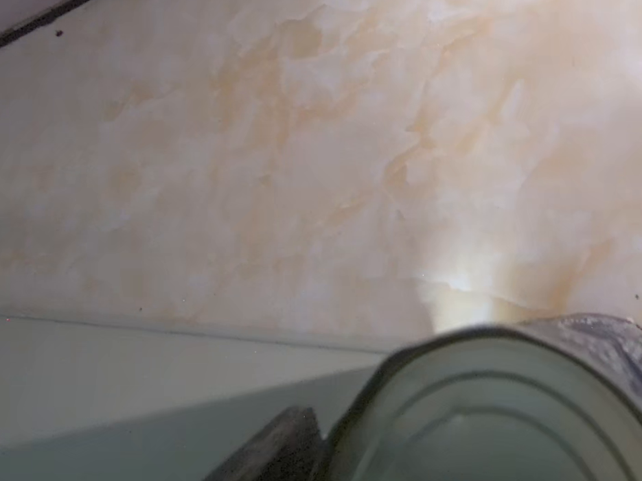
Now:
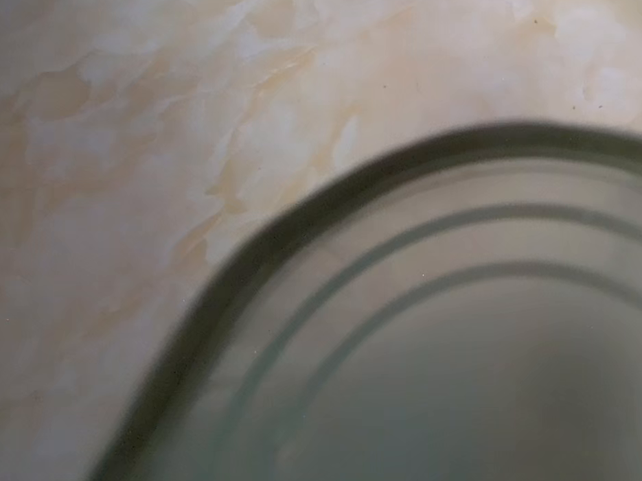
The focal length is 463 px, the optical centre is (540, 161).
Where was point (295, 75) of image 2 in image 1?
[474, 41]
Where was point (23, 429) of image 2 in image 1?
[291, 277]
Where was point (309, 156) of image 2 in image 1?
[483, 110]
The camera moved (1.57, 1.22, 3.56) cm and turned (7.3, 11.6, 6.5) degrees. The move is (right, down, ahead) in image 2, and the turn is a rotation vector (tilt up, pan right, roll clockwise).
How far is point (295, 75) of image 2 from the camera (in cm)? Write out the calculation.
In image 1: (474, 41)
Lens distortion: small, but non-square pixels can throw off triangulation
Depth by eye ≈ 18.8 cm
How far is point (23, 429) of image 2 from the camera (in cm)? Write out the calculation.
In image 1: (291, 277)
Lens distortion: small, but non-square pixels can throw off triangulation
Depth by eye ≈ 15.4 cm
